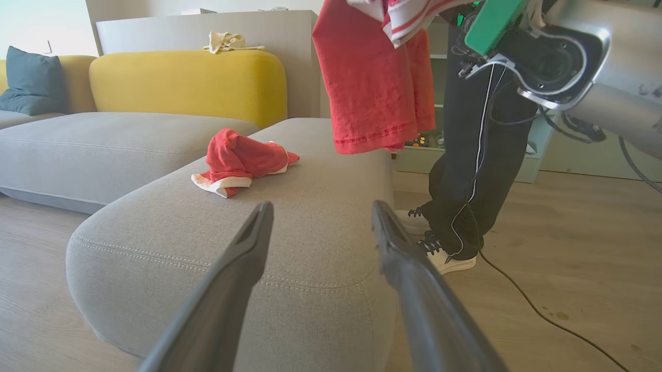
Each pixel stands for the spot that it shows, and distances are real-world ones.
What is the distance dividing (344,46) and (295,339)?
349 mm

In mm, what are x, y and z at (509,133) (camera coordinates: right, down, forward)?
(422, -104, 581)

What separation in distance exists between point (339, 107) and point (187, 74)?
1.20 meters

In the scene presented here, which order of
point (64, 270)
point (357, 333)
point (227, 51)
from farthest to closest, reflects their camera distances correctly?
point (227, 51), point (64, 270), point (357, 333)

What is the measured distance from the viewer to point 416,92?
0.27m

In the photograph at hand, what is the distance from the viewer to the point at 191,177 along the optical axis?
525mm

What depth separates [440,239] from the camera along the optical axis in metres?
0.79

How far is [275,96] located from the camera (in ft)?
4.04

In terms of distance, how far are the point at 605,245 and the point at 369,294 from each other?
121.4cm

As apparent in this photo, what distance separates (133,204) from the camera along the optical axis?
17.40 inches

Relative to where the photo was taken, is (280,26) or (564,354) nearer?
(564,354)

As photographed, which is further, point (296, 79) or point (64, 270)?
point (296, 79)

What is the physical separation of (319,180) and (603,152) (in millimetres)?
2069

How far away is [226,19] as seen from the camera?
4.067 ft

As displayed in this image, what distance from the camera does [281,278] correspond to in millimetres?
329

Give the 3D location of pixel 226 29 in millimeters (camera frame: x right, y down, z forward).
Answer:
(-520, -748, 1255)

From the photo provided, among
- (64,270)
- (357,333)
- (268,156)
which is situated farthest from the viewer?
(64,270)

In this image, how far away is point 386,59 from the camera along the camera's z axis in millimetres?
233

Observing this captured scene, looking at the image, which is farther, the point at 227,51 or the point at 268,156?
the point at 227,51

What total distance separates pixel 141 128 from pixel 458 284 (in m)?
1.22

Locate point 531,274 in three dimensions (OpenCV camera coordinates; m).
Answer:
(0.670, 0.321, 0.811)

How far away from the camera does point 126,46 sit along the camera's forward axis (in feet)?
4.43

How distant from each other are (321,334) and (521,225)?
1.13 m
